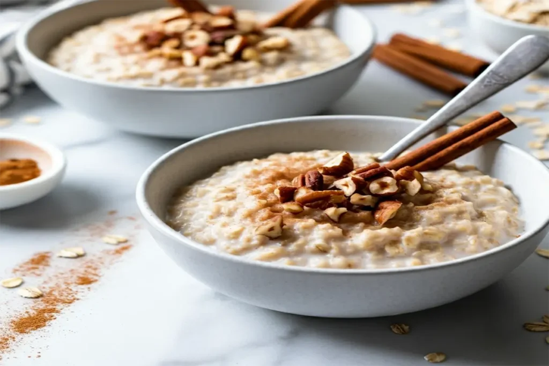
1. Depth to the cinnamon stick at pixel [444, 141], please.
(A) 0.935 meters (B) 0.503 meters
B
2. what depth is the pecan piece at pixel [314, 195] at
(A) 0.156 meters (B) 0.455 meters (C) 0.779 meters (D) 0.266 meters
B
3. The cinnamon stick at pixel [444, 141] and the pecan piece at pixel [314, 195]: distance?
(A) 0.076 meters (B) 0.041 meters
A
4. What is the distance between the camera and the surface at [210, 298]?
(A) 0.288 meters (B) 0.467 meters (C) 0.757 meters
B
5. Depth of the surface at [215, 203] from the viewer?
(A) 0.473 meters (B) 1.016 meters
A
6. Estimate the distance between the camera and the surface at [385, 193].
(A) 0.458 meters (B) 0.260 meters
A
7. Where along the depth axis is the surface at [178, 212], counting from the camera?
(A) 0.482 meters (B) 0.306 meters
A
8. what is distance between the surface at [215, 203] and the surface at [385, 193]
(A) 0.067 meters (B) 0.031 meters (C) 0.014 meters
A
